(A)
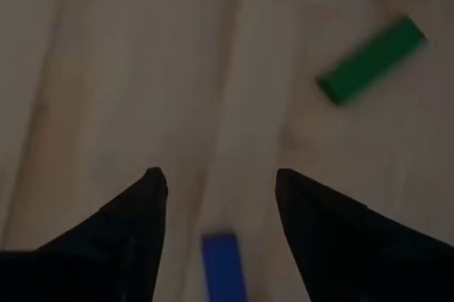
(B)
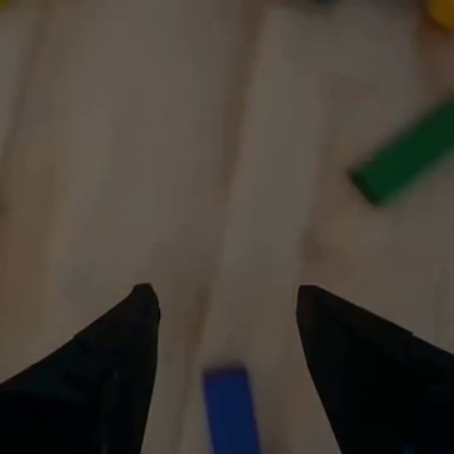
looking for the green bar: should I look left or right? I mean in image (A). Right
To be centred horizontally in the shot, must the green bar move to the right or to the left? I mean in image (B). Left
